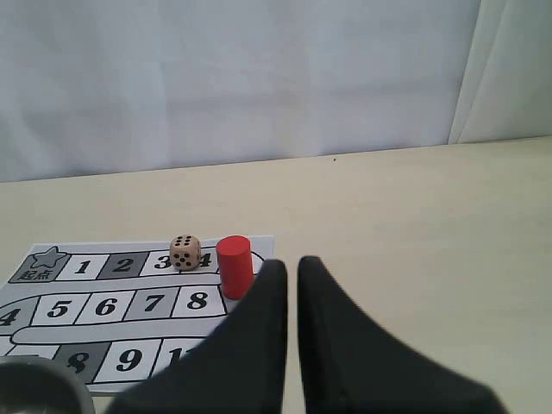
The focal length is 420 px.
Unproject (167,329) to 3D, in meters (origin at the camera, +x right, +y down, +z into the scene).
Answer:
(-0.100, 0.130, 0.399)

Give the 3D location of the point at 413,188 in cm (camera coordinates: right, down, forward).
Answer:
(19.7, -0.2, 60.8)

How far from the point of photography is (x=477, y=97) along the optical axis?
2.284 ft

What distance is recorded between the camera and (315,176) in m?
0.66

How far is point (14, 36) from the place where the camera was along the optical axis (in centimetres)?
61.1

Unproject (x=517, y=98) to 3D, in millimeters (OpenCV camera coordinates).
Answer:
(395, -149, 701)

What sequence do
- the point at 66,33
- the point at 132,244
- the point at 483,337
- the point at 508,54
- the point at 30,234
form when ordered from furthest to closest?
the point at 508,54
the point at 66,33
the point at 30,234
the point at 132,244
the point at 483,337

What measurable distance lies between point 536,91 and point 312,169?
0.39 meters

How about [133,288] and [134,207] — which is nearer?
[133,288]

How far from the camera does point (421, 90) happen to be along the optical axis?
0.69 meters

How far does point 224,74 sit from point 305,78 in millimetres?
126

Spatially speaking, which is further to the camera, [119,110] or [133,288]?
[119,110]

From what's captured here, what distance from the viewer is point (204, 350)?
71mm

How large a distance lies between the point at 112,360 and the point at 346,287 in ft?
0.74

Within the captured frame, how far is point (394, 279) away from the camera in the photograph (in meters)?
0.44

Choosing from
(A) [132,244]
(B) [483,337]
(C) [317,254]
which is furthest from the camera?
(A) [132,244]

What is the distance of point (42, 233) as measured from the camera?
563mm

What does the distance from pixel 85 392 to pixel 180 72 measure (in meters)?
0.47

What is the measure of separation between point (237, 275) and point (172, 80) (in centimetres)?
36.9

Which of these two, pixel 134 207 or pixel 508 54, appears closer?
pixel 134 207

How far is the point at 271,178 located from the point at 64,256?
0.30 m

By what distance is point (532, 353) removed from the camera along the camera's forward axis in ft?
1.15

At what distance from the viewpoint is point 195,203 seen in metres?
0.61
